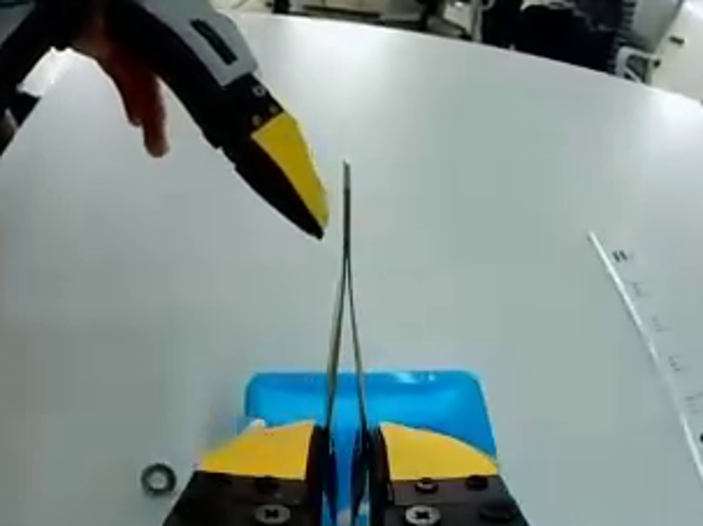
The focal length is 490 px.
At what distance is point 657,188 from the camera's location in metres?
0.539

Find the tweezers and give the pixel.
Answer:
[344,288]

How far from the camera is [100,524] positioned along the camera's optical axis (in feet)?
0.680

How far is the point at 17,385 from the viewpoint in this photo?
0.798ft

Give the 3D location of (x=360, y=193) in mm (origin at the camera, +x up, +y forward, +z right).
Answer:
(60, 423, 8)

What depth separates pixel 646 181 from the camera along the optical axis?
541 millimetres

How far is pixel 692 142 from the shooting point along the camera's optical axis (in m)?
0.679

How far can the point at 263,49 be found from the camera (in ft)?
1.927

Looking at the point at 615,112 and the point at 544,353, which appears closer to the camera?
the point at 544,353

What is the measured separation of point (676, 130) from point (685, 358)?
0.530 m

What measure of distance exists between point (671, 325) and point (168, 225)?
44.1cm

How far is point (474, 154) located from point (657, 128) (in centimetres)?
42.9

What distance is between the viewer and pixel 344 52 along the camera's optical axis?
619 mm

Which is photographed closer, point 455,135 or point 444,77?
point 455,135

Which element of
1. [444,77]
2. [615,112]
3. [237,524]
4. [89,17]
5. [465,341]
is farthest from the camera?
[615,112]

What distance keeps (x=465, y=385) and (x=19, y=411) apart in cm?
25.8

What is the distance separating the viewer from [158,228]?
353 millimetres

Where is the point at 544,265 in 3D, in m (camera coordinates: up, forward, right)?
(-0.005, 0.404, 0.167)
